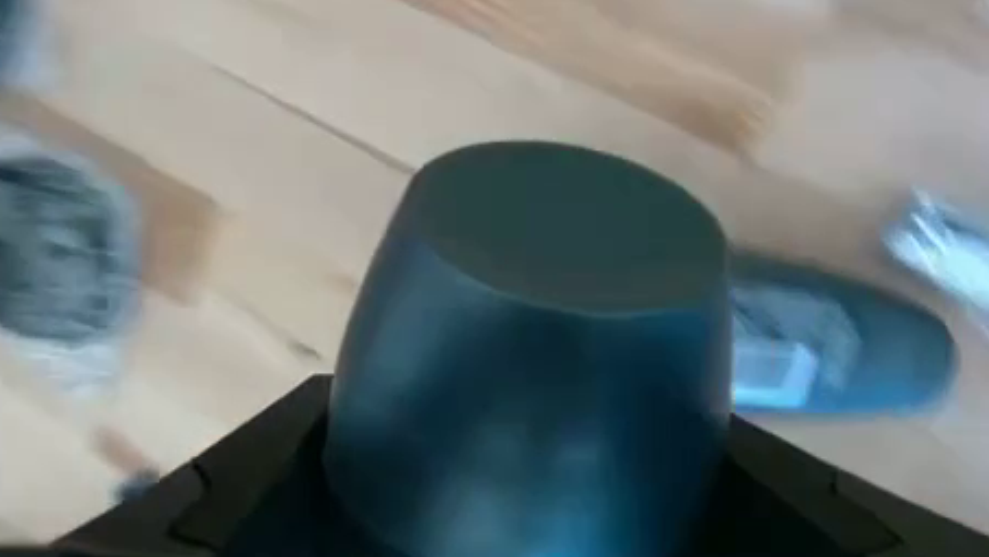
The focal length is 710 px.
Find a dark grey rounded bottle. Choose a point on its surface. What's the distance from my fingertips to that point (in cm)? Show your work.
Where the fingertips would meet: at (490, 405), depth ≈ 10.9 cm
Dark grey rounded bottle: at (531, 405), depth ≈ 6.7 cm
Ahead = object depth − fingertip depth = 6.7 − 10.9 = -4.2 cm
Right of the fingertips ≈ 0.0 cm
Down from the fingertips ≈ -0.7 cm
Total distance = √(ahead² + right² + down²) = √((-4.2)² + 0.0² + (-0.7)²) = 4.3 cm
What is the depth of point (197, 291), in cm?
26.3
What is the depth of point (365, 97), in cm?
22.1
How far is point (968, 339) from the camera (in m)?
0.18
